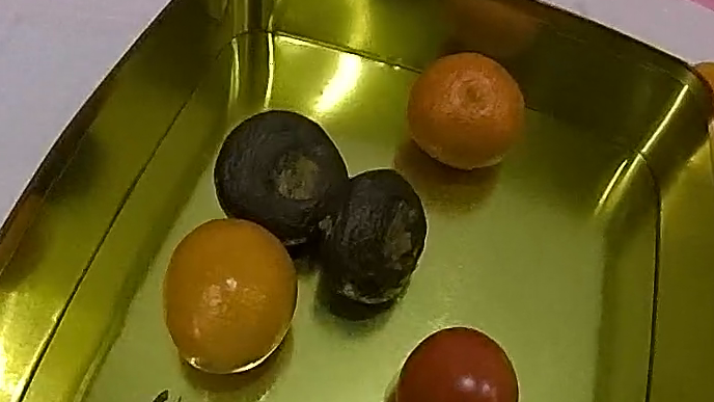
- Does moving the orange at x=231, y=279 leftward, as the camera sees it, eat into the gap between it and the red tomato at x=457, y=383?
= no
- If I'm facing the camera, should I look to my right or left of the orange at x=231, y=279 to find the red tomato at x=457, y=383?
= left
